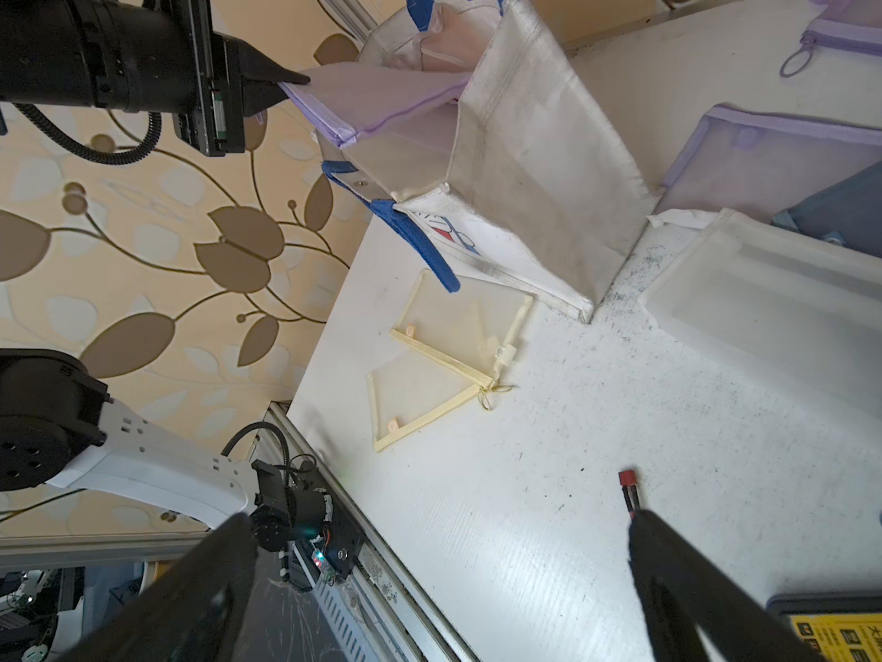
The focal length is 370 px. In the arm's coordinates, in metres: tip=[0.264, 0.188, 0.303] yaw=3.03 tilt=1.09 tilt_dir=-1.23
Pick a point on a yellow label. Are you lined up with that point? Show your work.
Yellow label: pixel (850, 638)
Spot straight below the gripper: (671, 530)
Error right in the picture ≈ 0.081 m
Error up in the picture ≈ -0.050 m
Picture right, in the arm's axes = (cos(yaw), sin(yaw)) = (cos(3.03), sin(3.03)) = (-0.994, 0.111)
Picture up, in the arm's axes = (-sin(yaw), cos(yaw)) = (-0.111, -0.994)
Move = error right * picture right + error up * picture up = 0.081 * (-0.994, 0.111) + (-0.050) * (-0.111, -0.994) = (-0.075, 0.059) m
Goal = tip + move = (0.264, 0.188) + (-0.075, 0.059) = (0.189, 0.247) m
Distance to move = sqrt((-0.075)^2 + 0.059^2) = 0.095 m
Lined up (within 0.02 m)? 0.095 >= 0.02, so no
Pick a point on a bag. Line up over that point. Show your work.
Bag: pixel (533, 201)
Spot straight below the gripper: (671, 530)
Error right in the picture ≈ -0.021 m
Error up in the picture ≈ 0.229 m
Picture right, in the arm's axes = (cos(yaw), sin(yaw)) = (cos(3.03), sin(3.03)) = (-0.994, 0.111)
Picture up, in the arm's axes = (-sin(yaw), cos(yaw)) = (-0.111, -0.994)
Move = error right * picture right + error up * picture up = -0.021 * (-0.994, 0.111) + 0.229 * (-0.111, -0.994) = (-0.005, -0.230) m
Goal = tip + move = (0.264, 0.188) + (-0.005, -0.230) = (0.259, -0.042) m
Distance to move = sqrt((-0.005)^2 + (-0.230)^2) = 0.230 m
Lined up before the move (within 0.02 m)? 0.230 >= 0.02, so no
